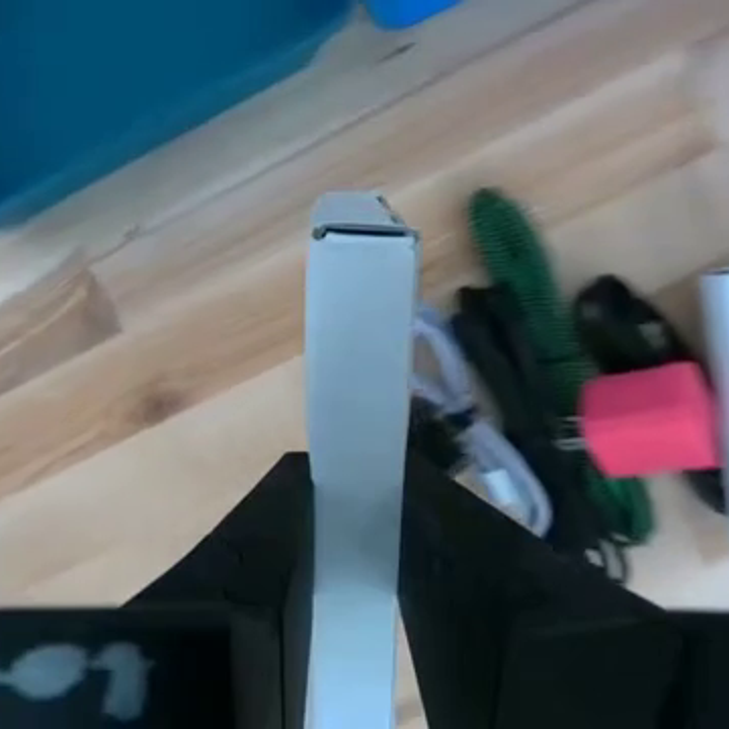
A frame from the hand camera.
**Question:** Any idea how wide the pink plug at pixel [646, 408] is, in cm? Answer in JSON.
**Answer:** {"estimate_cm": 4.8}

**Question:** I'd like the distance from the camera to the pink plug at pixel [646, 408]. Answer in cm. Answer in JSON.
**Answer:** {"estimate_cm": 24.2}

